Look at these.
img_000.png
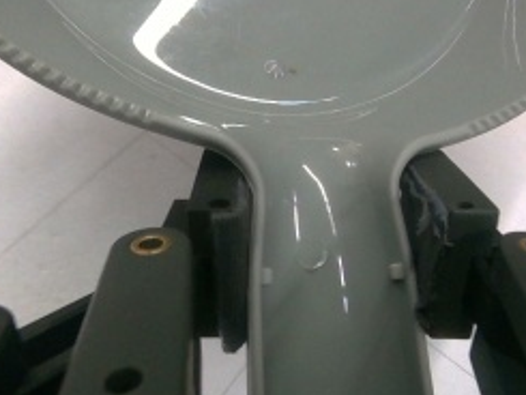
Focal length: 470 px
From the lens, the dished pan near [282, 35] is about 123 mm away.
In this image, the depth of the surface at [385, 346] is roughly 81 mm.
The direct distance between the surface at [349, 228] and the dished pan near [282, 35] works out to 59 mm.
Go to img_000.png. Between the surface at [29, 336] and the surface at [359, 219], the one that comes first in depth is the surface at [29, 336].
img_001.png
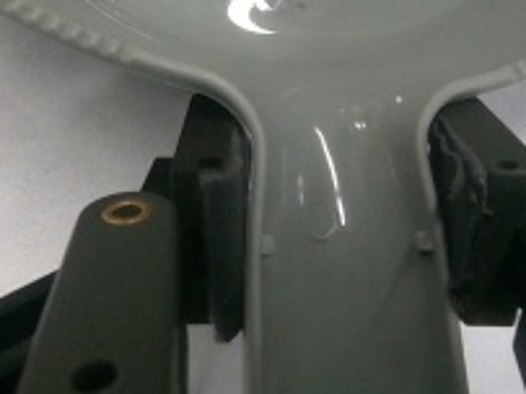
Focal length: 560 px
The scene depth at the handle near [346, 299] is 88 mm.
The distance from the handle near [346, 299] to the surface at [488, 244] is 23 mm.
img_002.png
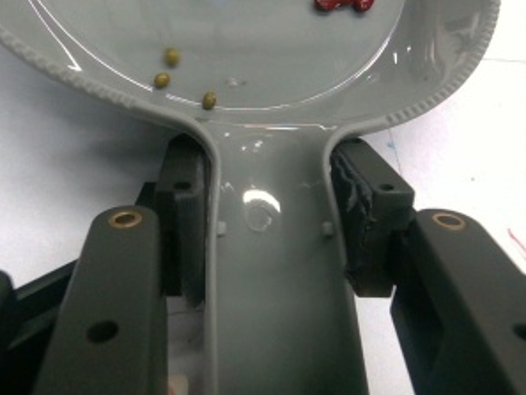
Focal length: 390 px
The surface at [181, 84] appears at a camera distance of 114 mm.
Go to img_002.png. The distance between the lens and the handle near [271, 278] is 81 mm.
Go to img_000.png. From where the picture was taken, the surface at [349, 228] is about 91 mm away.
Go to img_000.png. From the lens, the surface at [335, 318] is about 83 mm away.
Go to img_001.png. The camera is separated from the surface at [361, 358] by 85 mm.
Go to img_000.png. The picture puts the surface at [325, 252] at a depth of 89 mm.
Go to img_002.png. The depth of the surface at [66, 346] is 45 mm.
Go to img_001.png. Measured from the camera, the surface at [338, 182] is 95 mm away.
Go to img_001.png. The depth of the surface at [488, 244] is 81 mm.
